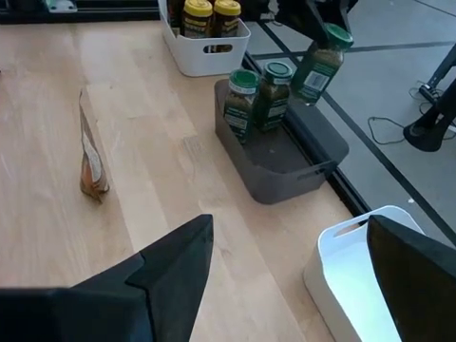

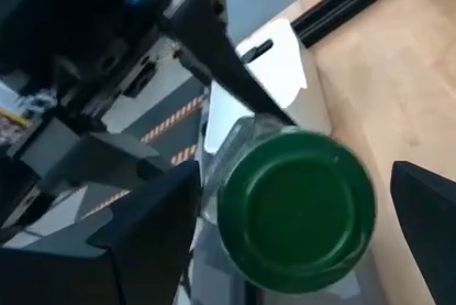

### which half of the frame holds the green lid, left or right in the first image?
Right

